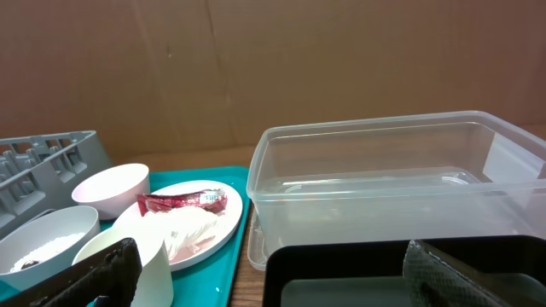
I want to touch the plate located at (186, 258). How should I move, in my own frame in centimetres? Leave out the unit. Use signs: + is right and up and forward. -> [-10.4, -18.8, 18.1]
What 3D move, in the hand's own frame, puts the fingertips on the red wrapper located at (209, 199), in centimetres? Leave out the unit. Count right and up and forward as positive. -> [-9.6, -17.2, 28.5]
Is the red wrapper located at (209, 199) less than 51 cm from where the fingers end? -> yes
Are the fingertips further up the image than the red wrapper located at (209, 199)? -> no
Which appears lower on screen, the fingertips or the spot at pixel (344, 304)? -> the spot at pixel (344, 304)
